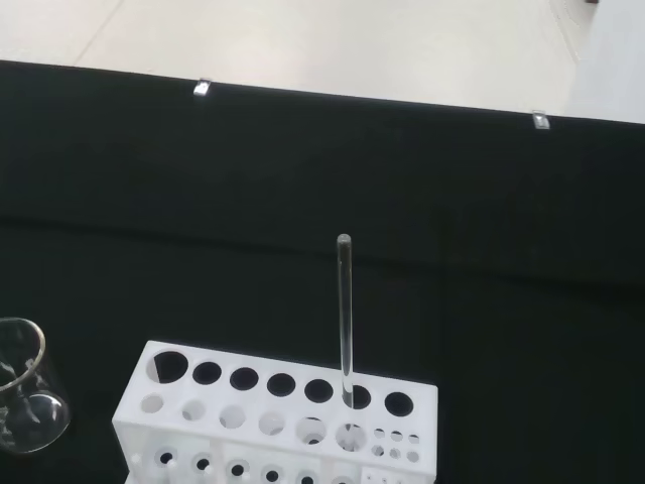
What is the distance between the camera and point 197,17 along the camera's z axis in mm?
2498

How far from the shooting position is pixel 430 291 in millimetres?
647

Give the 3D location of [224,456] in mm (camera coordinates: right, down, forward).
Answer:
(-81, 171, 496)

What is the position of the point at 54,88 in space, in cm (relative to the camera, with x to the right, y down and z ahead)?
(-38.6, -22.1, 88.7)

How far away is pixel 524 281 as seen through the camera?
66.5cm

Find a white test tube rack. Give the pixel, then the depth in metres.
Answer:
[277, 419], 0.445 metres

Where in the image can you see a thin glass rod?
[347, 318]

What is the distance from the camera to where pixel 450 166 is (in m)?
0.808

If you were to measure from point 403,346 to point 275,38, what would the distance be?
6.704 ft

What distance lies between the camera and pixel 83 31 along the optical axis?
2369 mm

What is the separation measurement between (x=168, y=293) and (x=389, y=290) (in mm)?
227

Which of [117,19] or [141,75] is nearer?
[141,75]

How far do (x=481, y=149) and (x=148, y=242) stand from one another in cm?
45.4

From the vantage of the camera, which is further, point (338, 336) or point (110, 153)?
point (110, 153)

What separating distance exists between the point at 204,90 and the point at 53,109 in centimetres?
20.6

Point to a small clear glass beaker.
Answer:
[22,387]

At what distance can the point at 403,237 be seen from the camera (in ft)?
2.314

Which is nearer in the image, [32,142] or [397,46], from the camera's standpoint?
[32,142]

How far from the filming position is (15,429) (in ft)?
1.587

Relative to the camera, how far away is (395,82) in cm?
224.0
